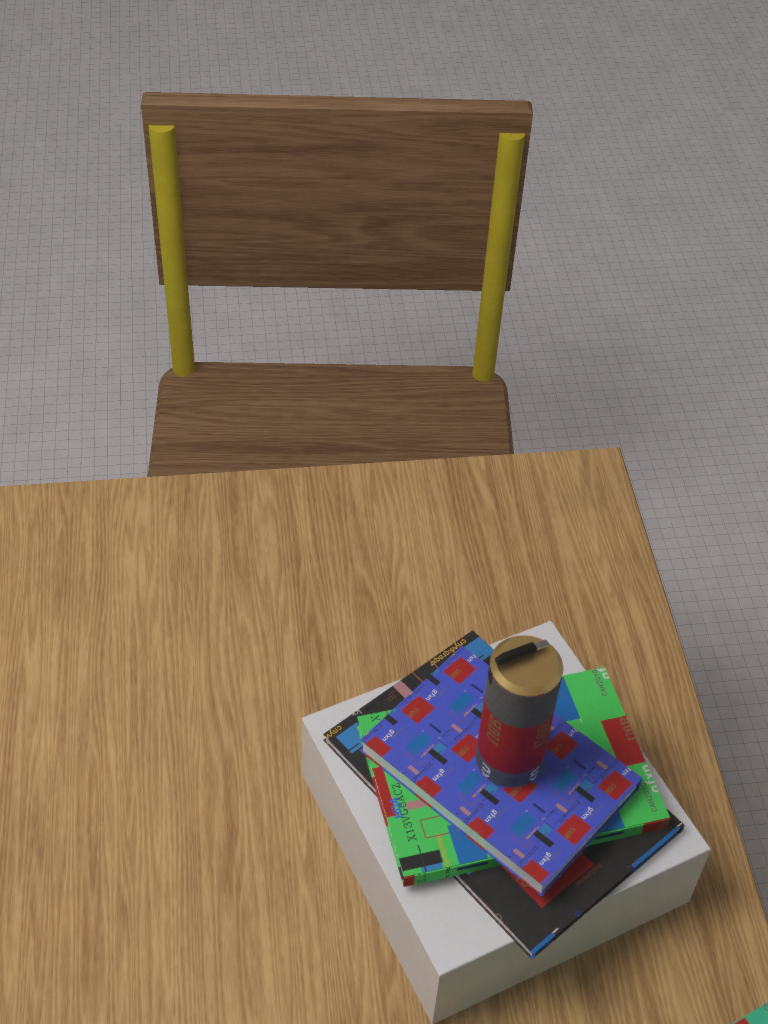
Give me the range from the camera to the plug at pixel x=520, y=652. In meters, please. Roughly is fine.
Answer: 1.0 m
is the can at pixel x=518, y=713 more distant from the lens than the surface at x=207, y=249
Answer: No
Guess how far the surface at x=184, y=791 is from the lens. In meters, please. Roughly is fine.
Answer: 1.3 m
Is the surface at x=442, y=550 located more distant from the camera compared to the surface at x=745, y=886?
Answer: Yes
